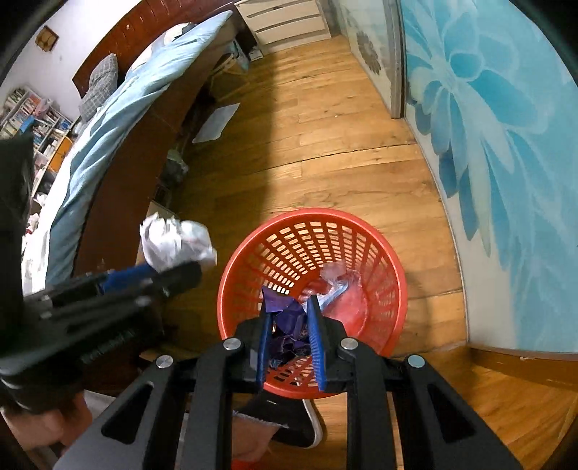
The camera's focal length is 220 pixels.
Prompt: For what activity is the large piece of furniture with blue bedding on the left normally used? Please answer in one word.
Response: Sleeping

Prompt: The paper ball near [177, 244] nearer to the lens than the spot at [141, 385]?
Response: no

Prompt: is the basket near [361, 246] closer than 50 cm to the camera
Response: yes

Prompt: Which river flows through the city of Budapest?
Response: The Danube

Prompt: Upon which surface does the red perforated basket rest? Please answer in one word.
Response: Floor

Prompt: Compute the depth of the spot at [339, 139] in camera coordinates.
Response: around 65.8 cm

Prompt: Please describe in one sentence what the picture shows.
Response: The picture shows a black gripper above a red perforated basket holding crumpled items, in a room with wooden flooring, a bed on the left and a blue floral panel on the right.

